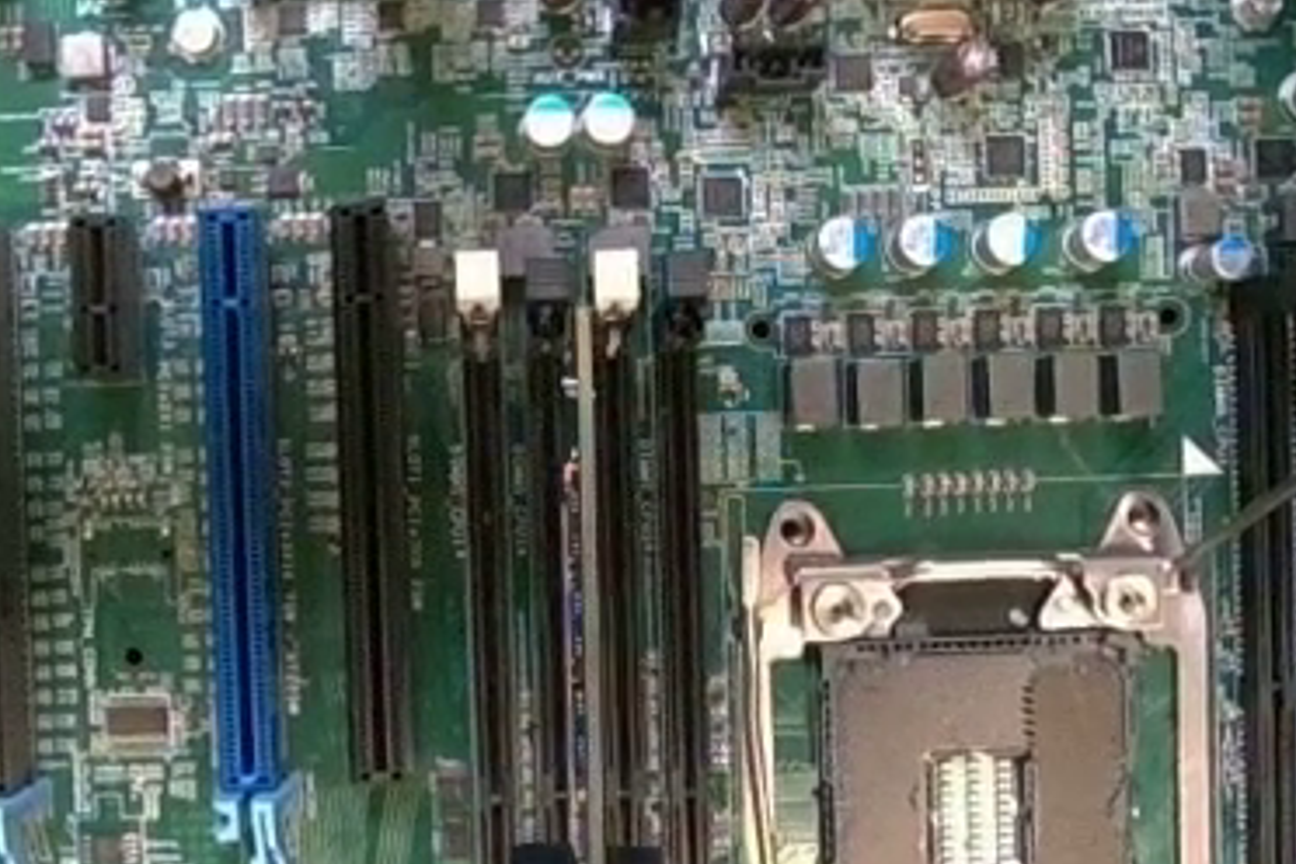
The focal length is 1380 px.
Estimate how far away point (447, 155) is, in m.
0.220
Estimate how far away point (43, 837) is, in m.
0.222
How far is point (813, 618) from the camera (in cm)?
21.5
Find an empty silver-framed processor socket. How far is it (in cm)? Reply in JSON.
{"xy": [980, 799], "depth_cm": 22.1}
